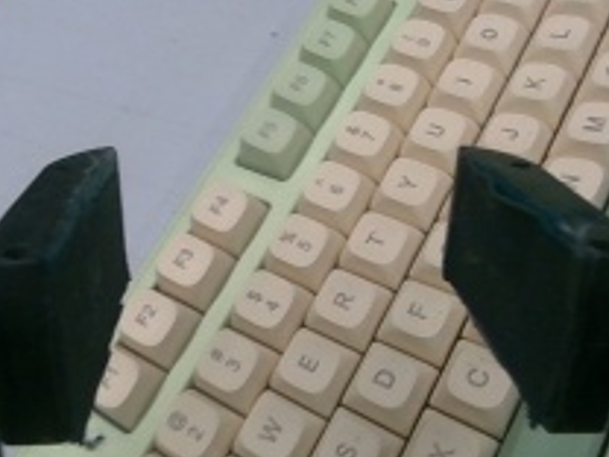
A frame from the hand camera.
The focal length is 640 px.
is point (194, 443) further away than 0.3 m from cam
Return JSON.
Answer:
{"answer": false}
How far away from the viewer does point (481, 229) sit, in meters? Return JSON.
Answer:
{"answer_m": 0.103}
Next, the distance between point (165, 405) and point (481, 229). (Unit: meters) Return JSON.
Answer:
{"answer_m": 0.102}
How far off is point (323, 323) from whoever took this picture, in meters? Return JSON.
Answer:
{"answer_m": 0.164}
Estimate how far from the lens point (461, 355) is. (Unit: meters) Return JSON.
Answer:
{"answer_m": 0.152}
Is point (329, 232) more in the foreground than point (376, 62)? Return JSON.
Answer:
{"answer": true}
